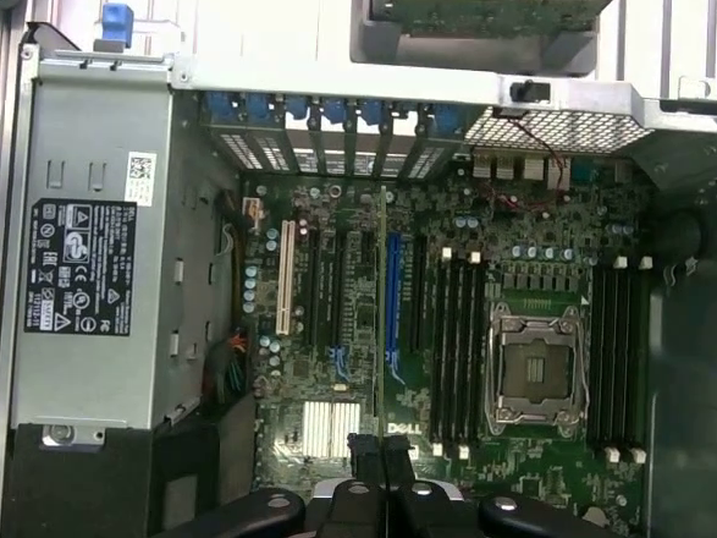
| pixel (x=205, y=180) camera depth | 0.290 meters |
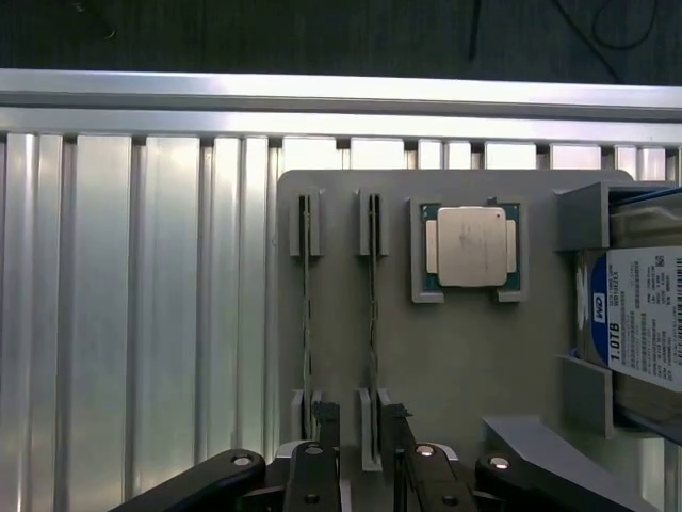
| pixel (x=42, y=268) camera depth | 0.241 meters |
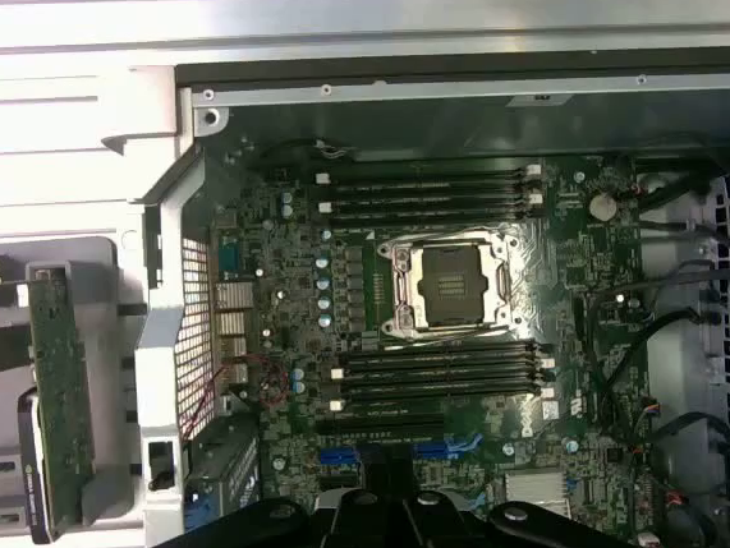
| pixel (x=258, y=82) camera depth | 0.213 meters |
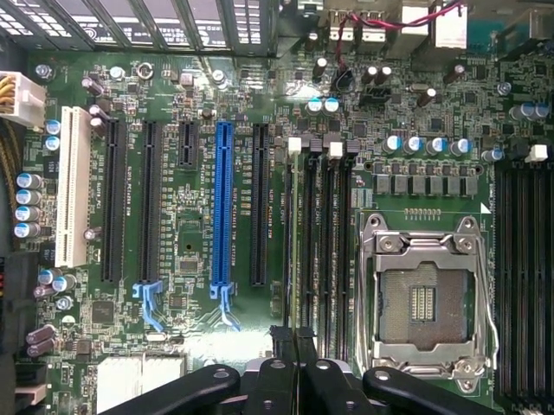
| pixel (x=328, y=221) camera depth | 0.196 meters |
